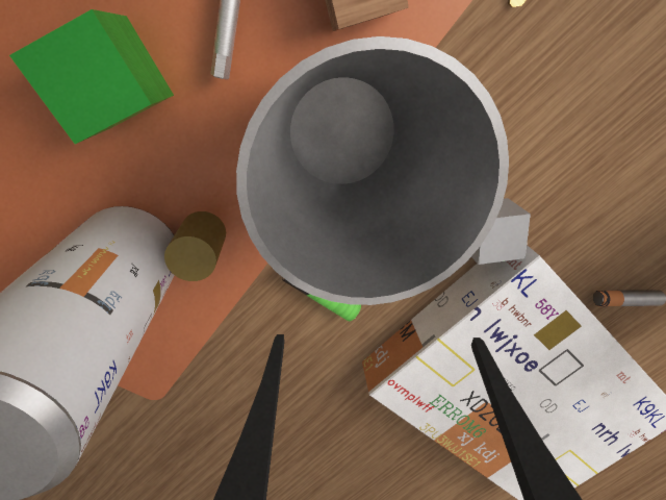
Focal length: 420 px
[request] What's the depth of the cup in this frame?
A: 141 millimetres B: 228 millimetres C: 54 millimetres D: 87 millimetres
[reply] B
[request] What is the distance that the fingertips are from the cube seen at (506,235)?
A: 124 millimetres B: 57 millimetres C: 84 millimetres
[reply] A
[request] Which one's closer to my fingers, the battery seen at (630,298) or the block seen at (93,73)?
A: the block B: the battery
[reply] A
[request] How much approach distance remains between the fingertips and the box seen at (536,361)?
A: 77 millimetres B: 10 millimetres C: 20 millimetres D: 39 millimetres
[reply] A
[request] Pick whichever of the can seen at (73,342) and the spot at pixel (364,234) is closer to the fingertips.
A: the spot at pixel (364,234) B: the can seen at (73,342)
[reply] A
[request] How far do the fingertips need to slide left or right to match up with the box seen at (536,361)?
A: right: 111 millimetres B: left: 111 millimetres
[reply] A
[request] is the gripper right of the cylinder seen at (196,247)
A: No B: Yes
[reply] B
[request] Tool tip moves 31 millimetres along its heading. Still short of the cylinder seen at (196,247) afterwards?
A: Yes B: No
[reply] A
